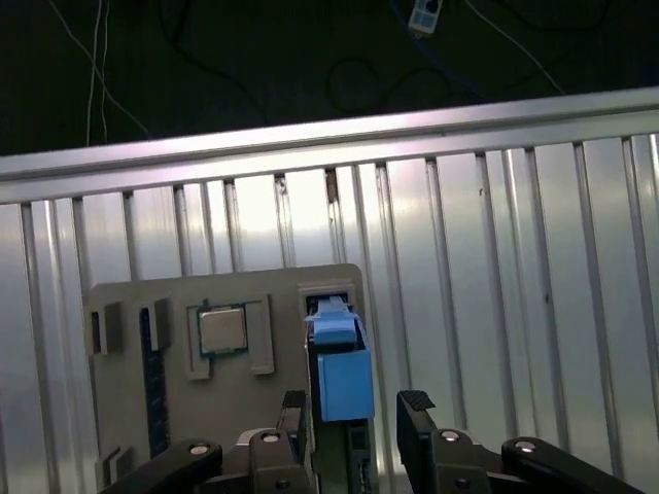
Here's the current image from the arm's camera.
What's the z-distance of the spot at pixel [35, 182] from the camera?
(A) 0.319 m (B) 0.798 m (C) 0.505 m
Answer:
(A)
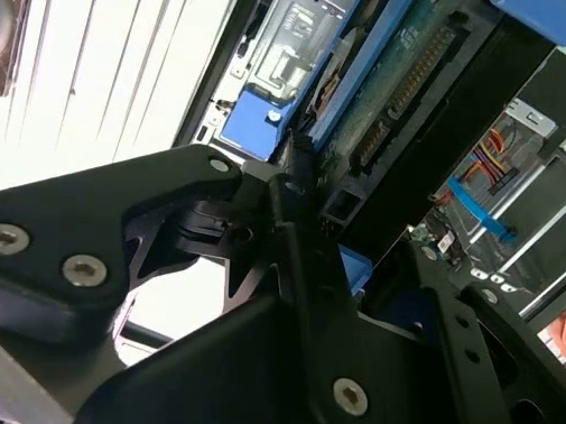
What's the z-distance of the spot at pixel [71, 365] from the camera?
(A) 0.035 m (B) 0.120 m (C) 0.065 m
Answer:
(C)
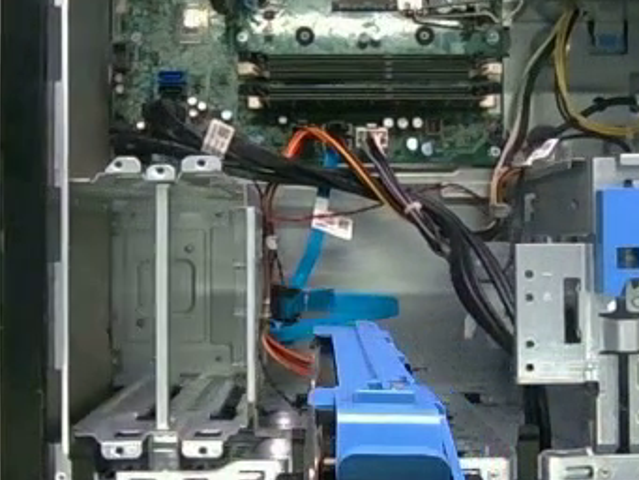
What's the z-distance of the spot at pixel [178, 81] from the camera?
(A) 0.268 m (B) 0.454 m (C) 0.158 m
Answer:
(B)
